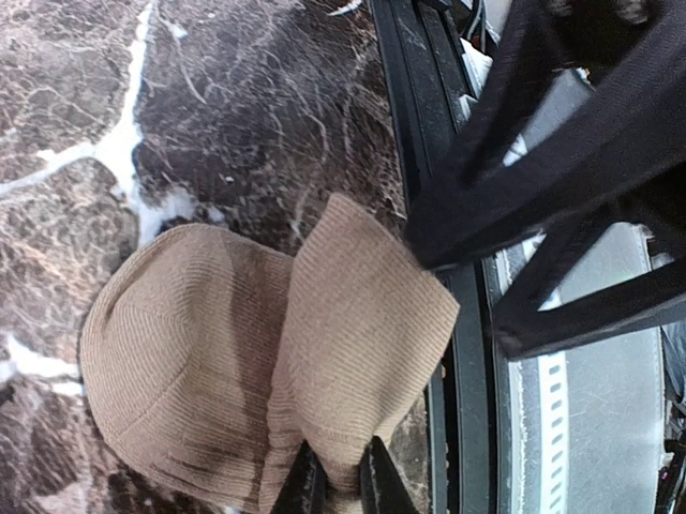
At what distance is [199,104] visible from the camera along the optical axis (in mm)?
114

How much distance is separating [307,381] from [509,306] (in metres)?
0.058

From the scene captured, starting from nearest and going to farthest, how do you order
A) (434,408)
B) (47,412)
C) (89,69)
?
1. (47,412)
2. (89,69)
3. (434,408)

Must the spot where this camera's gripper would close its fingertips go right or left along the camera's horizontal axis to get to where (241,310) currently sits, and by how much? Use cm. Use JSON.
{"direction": "left", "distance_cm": 2.6}

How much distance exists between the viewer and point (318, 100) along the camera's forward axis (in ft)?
0.466

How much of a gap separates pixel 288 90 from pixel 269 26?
38mm

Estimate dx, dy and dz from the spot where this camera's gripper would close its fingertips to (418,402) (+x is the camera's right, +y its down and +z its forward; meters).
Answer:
(0.030, 0.001, 0.039)

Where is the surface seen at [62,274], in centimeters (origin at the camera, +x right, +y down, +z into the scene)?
(-7.3, 0.4, 8.0)

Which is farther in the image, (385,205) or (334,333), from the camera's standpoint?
(385,205)

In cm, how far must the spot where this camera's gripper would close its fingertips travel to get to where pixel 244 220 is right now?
7.6

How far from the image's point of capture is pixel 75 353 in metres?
0.077

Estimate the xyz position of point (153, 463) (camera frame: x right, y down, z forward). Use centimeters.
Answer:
(-4.5, 5.1, 7.4)

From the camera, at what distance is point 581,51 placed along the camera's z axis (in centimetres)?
6.4

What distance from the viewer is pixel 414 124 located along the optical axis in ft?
0.562

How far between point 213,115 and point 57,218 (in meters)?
0.062

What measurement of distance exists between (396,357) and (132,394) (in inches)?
2.48

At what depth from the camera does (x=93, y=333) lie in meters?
0.076

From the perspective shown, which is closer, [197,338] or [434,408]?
[197,338]

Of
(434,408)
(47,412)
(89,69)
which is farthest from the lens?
(434,408)

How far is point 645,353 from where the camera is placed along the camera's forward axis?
1.046 ft

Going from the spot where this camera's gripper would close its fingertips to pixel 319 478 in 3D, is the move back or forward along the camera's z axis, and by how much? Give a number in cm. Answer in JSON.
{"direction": "back", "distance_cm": 1.8}

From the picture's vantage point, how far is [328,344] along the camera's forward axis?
0.251 feet

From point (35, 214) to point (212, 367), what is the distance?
66mm

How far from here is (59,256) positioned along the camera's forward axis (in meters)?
0.081

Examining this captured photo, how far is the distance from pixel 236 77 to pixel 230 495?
0.139 meters

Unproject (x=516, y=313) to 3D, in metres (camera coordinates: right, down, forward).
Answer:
(0.049, 0.015, 0.090)

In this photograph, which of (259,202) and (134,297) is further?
(259,202)
